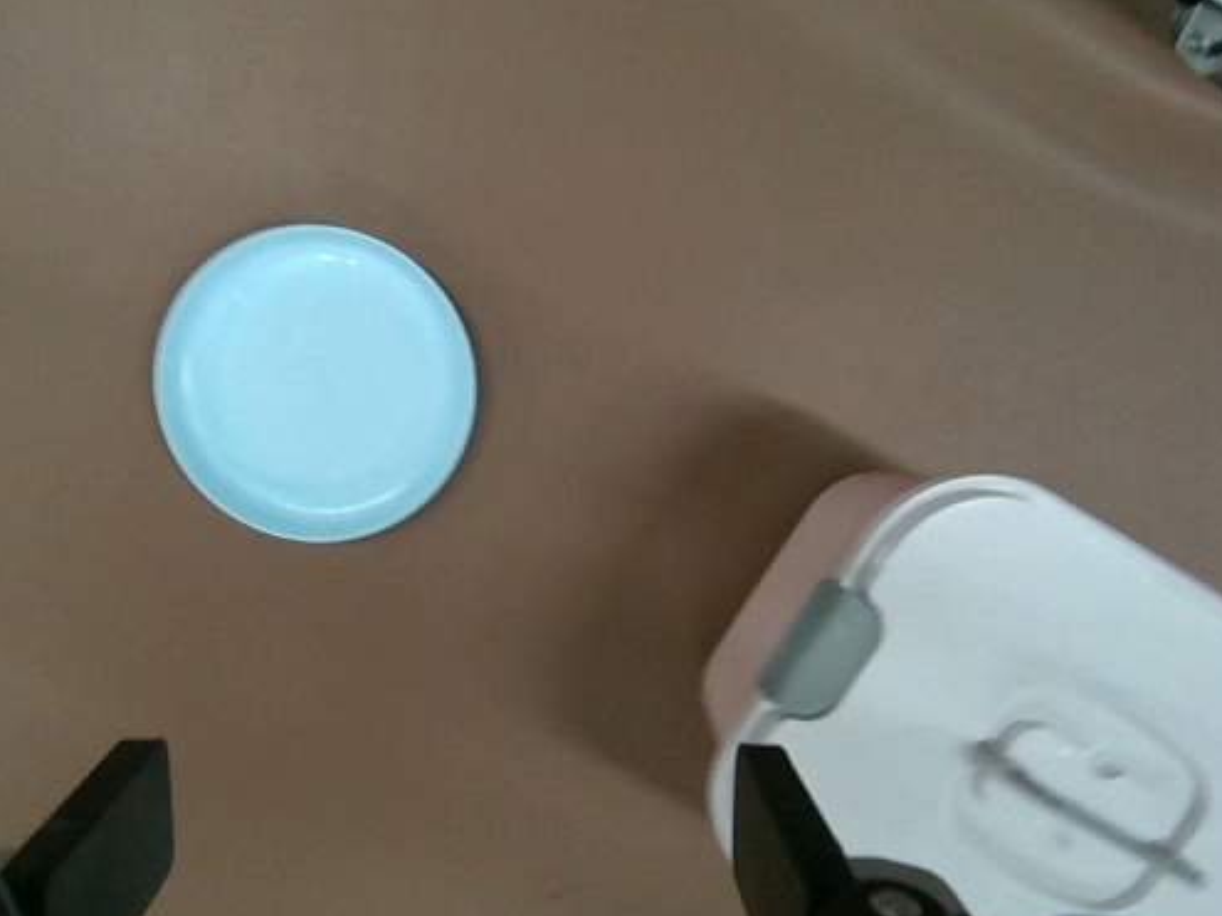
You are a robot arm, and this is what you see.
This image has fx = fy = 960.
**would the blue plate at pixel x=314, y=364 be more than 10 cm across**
Yes.

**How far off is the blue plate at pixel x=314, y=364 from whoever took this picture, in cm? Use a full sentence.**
Looking through the camera, the blue plate at pixel x=314, y=364 is about 56.7 cm away.

